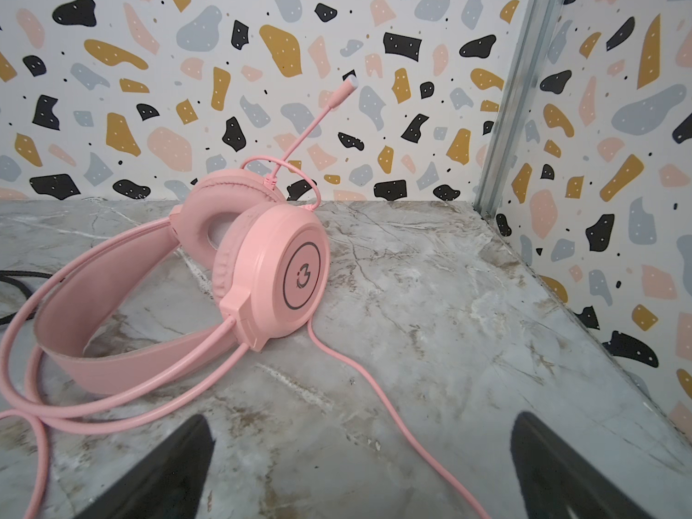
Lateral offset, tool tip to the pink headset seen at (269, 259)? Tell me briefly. Looks like 0.060 metres to the left.
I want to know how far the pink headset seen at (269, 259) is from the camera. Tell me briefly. It's roughly 0.207 metres from the lens.
